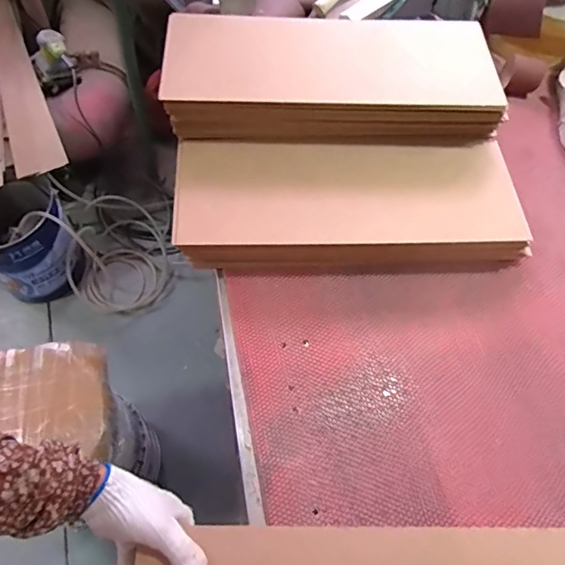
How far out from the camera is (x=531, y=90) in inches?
36.70

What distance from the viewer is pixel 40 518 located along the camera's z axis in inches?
17.80

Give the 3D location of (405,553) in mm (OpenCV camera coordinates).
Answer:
(134, 296, 522)

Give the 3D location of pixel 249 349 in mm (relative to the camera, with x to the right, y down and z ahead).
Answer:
(-49, 99, 693)

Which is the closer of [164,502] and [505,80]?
[164,502]

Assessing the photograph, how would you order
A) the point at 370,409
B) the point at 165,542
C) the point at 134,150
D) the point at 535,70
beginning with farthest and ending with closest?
the point at 134,150
the point at 535,70
the point at 370,409
the point at 165,542

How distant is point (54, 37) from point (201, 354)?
1032 millimetres

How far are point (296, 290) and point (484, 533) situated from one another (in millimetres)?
393

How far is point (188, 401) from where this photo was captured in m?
1.35

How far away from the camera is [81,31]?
5.460 ft

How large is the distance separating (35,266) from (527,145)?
4.054 ft

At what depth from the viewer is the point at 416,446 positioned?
64.8cm

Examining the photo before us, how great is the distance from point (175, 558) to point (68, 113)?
1314 millimetres

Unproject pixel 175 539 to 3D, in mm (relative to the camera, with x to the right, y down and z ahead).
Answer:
(-111, 266, 488)

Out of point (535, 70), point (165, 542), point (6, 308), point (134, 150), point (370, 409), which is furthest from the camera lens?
point (134, 150)

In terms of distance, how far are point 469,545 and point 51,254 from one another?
118.1 centimetres

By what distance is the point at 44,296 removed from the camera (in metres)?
1.44

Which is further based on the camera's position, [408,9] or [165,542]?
[408,9]

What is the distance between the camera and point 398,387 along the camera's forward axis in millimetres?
681

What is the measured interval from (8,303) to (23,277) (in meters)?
0.19

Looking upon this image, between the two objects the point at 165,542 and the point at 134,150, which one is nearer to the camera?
the point at 165,542

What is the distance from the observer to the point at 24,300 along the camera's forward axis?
143.1 centimetres

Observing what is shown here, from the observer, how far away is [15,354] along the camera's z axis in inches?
33.81
